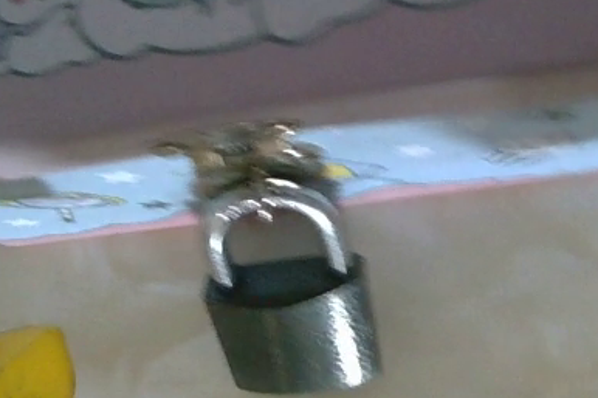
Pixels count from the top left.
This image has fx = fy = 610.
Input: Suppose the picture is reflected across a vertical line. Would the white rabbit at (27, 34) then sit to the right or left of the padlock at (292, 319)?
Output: right
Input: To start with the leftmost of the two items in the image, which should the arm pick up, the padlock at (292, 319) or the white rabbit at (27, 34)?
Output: the white rabbit
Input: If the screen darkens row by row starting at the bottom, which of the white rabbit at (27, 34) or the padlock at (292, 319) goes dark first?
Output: the padlock
